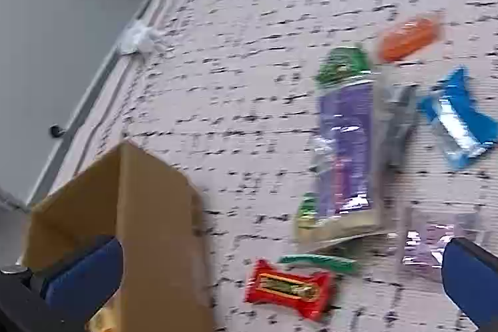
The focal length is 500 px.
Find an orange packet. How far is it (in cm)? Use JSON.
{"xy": [410, 37], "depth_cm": 39.2}
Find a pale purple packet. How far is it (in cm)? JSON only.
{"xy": [430, 241], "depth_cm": 27.9}
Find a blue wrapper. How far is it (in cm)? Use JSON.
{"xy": [460, 121], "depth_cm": 31.4}
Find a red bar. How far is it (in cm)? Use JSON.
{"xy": [292, 289], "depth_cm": 32.0}
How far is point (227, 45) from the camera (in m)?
0.57
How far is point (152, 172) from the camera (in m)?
0.40
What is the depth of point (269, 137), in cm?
44.5
